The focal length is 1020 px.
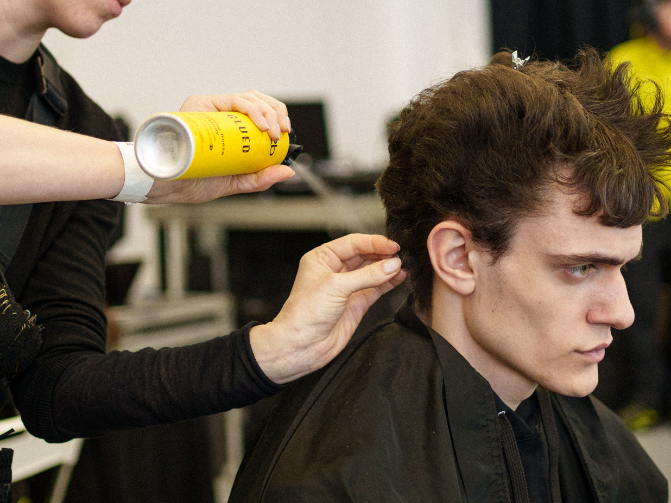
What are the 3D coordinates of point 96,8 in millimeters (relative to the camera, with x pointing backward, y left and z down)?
(-1097, 264, -269)

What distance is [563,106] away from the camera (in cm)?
122

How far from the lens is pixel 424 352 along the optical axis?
1.26 metres

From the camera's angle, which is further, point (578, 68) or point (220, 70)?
point (220, 70)

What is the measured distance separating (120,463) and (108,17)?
133 cm

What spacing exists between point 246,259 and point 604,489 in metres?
3.50

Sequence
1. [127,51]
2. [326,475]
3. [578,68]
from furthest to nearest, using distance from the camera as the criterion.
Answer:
[127,51], [578,68], [326,475]

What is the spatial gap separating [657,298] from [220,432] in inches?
72.1

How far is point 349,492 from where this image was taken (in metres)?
1.08

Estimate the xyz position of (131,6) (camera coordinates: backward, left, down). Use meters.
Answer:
(-5.11, 1.05, -1.26)

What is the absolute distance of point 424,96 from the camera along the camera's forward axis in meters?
1.29

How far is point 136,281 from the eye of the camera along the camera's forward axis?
4080 millimetres

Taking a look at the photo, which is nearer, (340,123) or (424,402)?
(424,402)

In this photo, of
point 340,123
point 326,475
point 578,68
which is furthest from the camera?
point 340,123

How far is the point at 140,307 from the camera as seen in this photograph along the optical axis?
10.9 ft

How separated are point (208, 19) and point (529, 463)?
13.9 ft

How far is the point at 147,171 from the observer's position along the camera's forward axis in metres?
0.86

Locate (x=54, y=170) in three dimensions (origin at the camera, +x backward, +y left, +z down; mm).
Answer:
(-816, 230, -66)

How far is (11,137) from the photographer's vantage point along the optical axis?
2.62 feet

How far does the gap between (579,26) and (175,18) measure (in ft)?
9.22

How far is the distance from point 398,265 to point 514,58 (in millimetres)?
375

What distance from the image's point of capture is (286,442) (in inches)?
46.1

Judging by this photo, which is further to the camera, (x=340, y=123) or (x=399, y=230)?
(x=340, y=123)
